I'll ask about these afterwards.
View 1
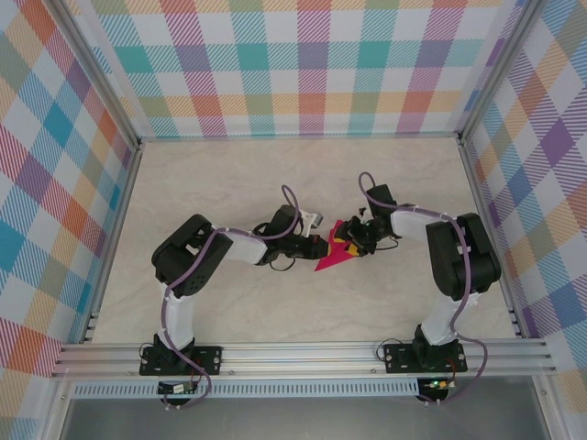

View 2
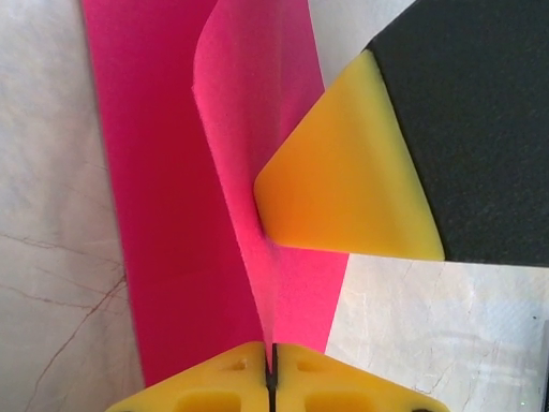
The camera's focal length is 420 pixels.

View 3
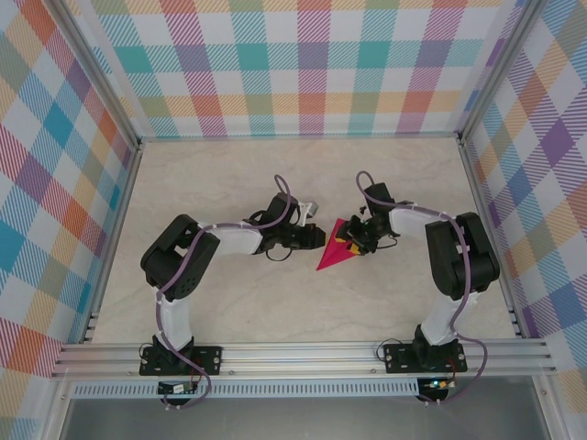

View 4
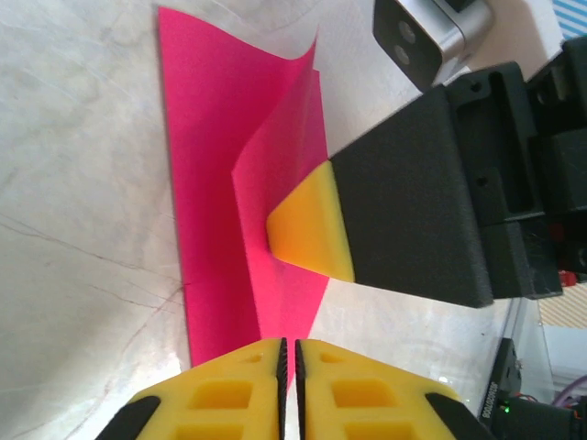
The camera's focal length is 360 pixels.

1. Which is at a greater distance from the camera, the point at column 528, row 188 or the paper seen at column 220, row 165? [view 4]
the paper seen at column 220, row 165
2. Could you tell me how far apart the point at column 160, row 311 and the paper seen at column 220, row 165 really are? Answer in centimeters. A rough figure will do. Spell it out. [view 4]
six centimetres
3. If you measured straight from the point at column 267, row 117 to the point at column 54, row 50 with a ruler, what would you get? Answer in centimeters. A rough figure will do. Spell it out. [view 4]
eight centimetres
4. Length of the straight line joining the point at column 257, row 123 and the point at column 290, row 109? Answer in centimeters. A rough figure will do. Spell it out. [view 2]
four centimetres
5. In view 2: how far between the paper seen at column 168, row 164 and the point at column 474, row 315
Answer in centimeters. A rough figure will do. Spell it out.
twenty-two centimetres
